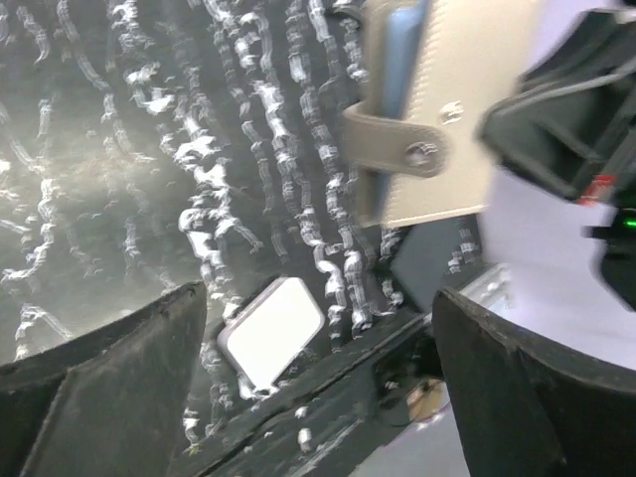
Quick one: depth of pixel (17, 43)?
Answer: Roughly 32.9 cm.
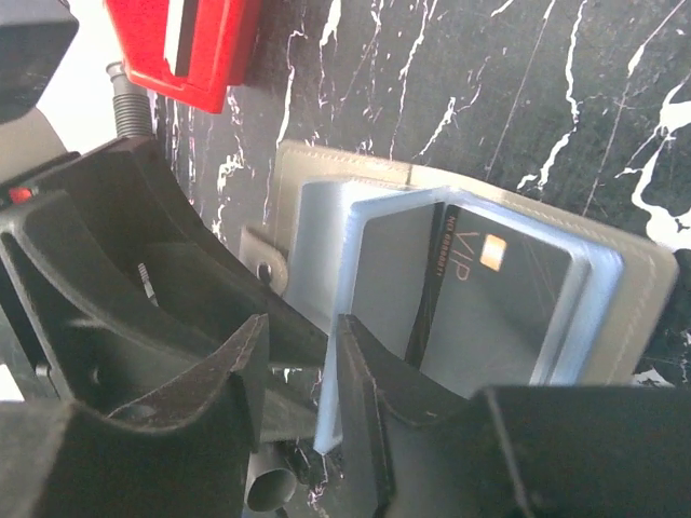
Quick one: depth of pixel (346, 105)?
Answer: Roughly 24.5 cm.
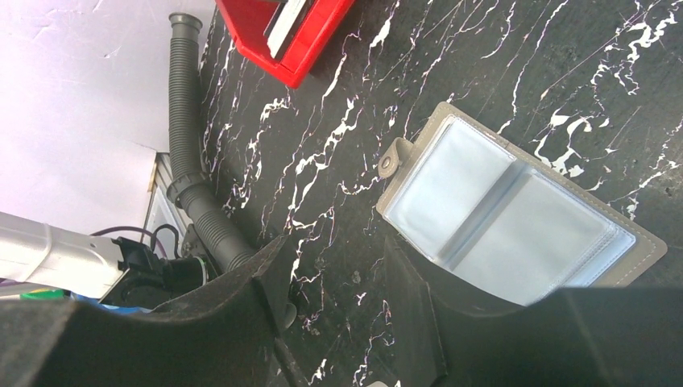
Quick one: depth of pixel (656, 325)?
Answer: Roughly 3.2 cm.
